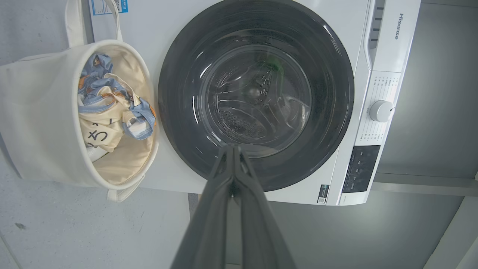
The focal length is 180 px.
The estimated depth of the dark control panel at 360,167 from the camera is 0.500 metres.
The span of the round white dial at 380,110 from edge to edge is 0.050 metres.
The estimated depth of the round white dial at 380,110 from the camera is 0.436 metres.
